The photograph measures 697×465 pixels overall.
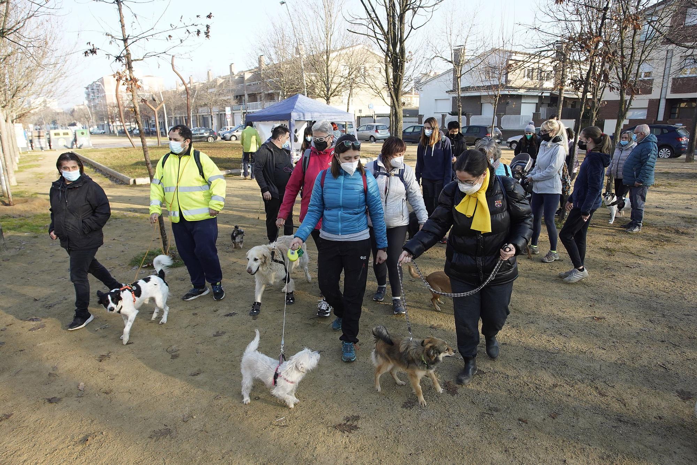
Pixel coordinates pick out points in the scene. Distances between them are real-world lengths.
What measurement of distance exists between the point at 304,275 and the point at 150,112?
224ft

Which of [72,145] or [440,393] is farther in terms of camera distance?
[72,145]

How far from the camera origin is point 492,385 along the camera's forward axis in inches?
131

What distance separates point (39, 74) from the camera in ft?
58.2

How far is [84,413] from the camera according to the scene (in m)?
3.07

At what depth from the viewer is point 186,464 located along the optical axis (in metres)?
2.60

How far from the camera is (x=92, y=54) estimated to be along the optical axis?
20.0 ft

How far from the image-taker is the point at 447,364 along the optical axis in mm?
3680

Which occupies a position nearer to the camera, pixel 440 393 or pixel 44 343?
pixel 440 393

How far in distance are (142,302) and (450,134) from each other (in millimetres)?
6484

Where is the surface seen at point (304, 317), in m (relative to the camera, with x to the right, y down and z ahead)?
(-0.51, 0.98, 4.57)

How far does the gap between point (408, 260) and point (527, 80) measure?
119 feet

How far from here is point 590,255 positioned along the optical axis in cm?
630

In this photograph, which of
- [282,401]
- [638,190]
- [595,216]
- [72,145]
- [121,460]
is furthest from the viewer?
[72,145]

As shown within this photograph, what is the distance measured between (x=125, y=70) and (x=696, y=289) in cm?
873

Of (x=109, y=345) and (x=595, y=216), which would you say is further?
(x=595, y=216)

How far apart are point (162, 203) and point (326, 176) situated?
7.47ft

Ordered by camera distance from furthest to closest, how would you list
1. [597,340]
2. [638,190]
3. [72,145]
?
[72,145], [638,190], [597,340]

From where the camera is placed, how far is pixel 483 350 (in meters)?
3.83

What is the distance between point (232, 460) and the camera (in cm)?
263

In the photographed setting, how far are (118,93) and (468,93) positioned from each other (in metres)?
36.8

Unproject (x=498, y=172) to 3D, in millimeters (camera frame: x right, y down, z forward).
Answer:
(2003, -807, 5297)

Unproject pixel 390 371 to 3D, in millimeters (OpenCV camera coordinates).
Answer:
(359, 1181, 3367)
